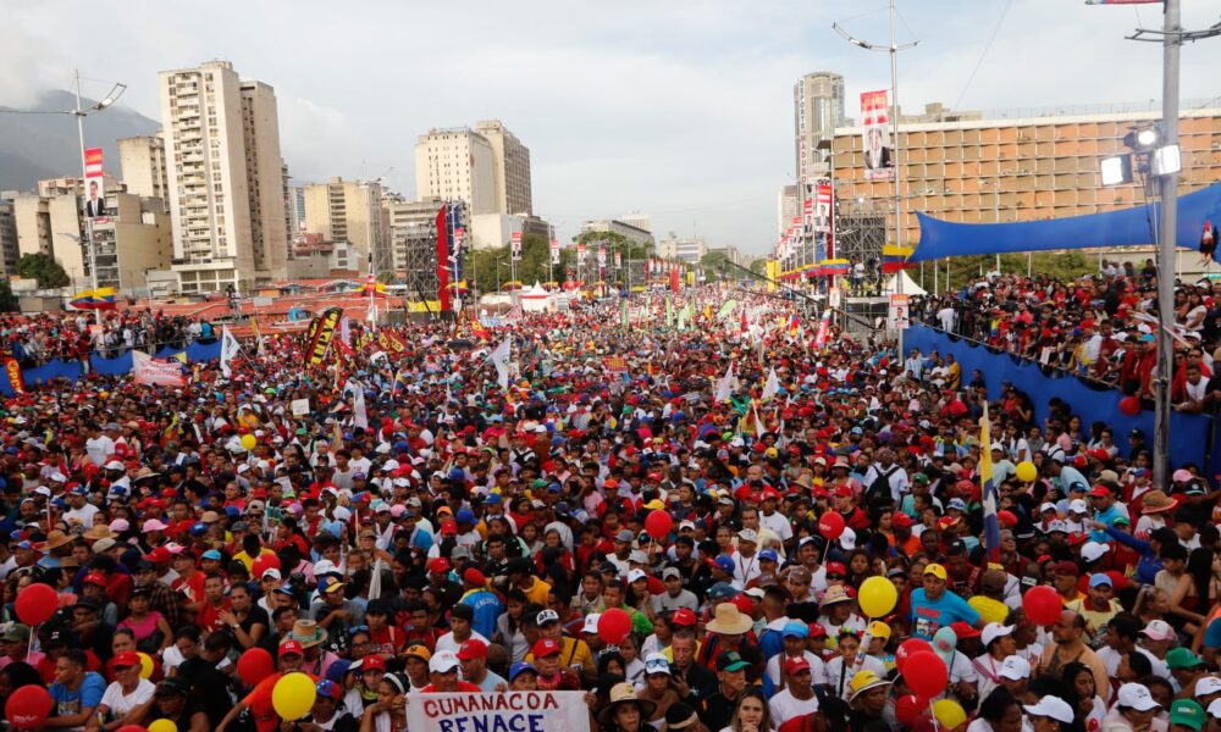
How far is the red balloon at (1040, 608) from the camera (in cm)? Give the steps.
Edges: (1042, 584), (1042, 626)
Physical size ≈ 23.2 cm
Size in the image = 626 − 584 = 42 px
Focal length ≈ 920 px
Depth = focal length × physical size / size in the image = 920 × 23.2 / 42 = 508.2 cm
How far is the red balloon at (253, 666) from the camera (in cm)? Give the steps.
Edges: (255, 647), (255, 686)
Physical size ≈ 22.7 cm
Size in the image = 686 − 647 = 39 px
Depth = focal length × physical size / size in the image = 920 × 22.7 / 39 = 535.5 cm
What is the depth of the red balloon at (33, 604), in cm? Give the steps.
Edges: (13, 605), (59, 605)
Physical size ≈ 29.6 cm
Size in the image = 59 − 13 = 46 px
Depth = focal length × physical size / size in the image = 920 × 29.6 / 46 = 592.0 cm
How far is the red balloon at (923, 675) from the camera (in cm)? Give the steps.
Edges: (912, 652), (937, 696)
Physical size ≈ 24.3 cm
Size in the image = √((937 − 912)² + (696 − 652)²) = 51 px
Depth = focal length × physical size / size in the image = 920 × 24.3 / 51 = 438.4 cm
